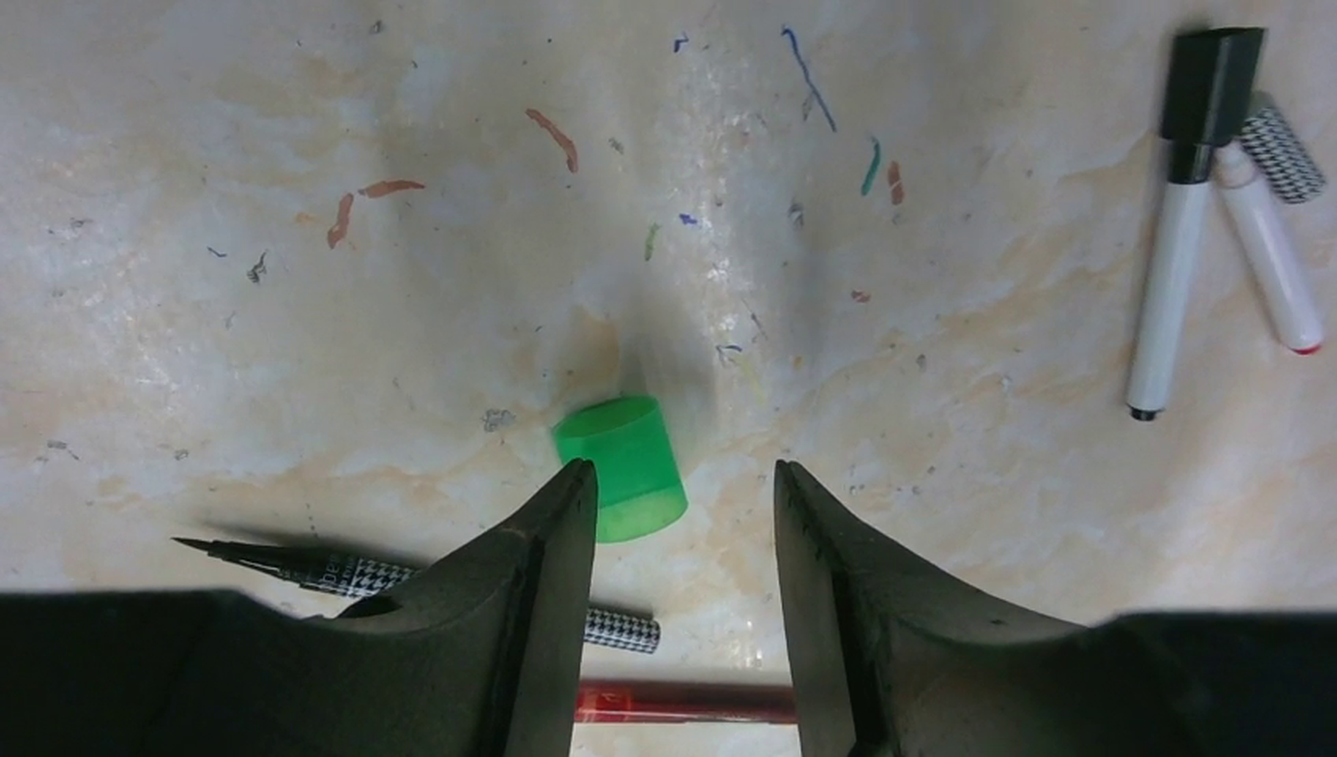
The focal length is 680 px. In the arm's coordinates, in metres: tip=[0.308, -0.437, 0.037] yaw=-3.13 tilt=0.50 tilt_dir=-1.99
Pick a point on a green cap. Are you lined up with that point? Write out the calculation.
Green cap: pixel (615, 434)
Where the gripper would land: (667, 438)
Error right in the image ≈ -0.012 m
Error up in the image ≈ 0.003 m
Image right, in the arm's axes = (cos(yaw), sin(yaw)) = (cos(-3.13), sin(-3.13)) = (-1.000, -0.012)
Image up, in the arm's axes = (-sin(yaw), cos(yaw)) = (0.012, -1.000)
Move = error right × image right + error up × image up = -0.012 × (-1.000, -0.012) + 0.003 × (0.012, -1.000) = (0.012, -0.003) m
Goal = tip + move = (0.308, -0.437) + (0.012, -0.003) = (0.320, -0.440) m
Length of the move = √(0.012² + (-0.003)²) = 0.012 m
Lined up (within 0.02 m)? 0.012 < 0.02, so yes
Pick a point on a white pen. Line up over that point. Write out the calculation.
White pen: pixel (1274, 261)
Where the gripper would land: (667, 438)
Error right in the image ≈ 0.172 m
Error up in the image ≈ 0.033 m
Image right, in the arm's axes = (cos(yaw), sin(yaw)) = (cos(-3.13), sin(-3.13)) = (-1.000, -0.012)
Image up, in the arm's axes = (-sin(yaw), cos(yaw)) = (0.012, -1.000)
Move = error right × image right + error up × image up = 0.172 × (-1.000, -0.012) + 0.033 × (0.012, -1.000) = (-0.172, -0.035) m
Goal = tip + move = (0.308, -0.437) + (-0.172, -0.035) = (0.136, -0.472) m
Length of the move = √((-0.172)² + (-0.035)²) = 0.176 m
Lined up already (within 0.02 m)? 0.176 ≥ 0.02, so no
